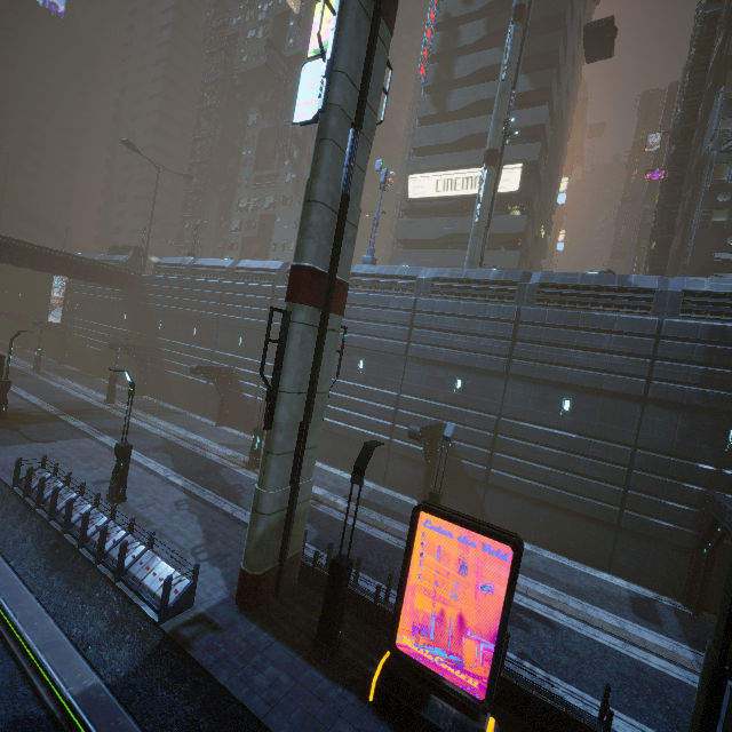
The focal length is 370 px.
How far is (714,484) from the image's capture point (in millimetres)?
15195

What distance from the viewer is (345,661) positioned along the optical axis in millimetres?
9648

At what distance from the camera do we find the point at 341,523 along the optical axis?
1719cm

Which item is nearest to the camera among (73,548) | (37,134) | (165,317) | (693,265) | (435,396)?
(73,548)

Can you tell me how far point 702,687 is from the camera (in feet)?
23.4

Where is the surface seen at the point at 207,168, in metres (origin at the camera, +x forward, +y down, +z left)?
(52.47, -28.28, 22.71)

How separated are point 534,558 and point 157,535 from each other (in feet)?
53.4

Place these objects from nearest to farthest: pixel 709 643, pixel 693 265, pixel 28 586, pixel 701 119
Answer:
pixel 709 643
pixel 28 586
pixel 693 265
pixel 701 119

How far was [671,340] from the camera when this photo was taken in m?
16.3

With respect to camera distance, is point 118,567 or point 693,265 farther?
point 693,265

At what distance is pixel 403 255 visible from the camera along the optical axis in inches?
1414

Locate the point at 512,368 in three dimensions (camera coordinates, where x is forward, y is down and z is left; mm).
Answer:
(19359, 151, -7774)

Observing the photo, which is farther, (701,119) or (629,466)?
(701,119)

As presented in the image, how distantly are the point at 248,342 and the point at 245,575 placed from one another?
2153cm

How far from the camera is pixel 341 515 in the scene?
1802 centimetres

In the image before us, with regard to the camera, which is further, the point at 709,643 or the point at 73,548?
the point at 73,548

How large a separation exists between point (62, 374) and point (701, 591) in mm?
52804

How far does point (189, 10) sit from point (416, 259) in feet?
234

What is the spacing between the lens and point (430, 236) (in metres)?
34.6

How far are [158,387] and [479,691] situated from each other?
36.2 meters

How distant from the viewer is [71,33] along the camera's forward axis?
76000mm

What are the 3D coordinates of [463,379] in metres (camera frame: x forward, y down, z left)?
(20.83, 0.75, -5.57)

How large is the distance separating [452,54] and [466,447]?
123 ft
